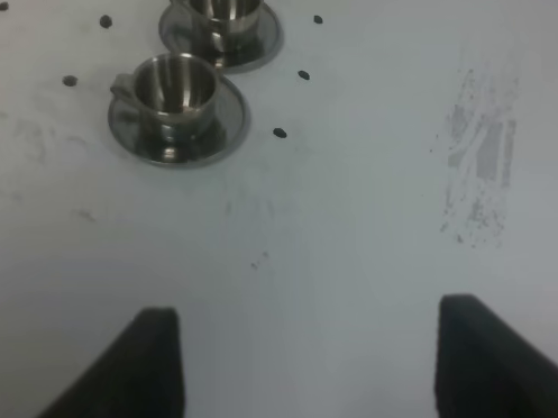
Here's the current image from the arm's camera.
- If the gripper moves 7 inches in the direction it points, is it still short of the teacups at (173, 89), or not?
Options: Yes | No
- Yes
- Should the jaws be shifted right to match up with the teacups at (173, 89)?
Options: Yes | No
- No
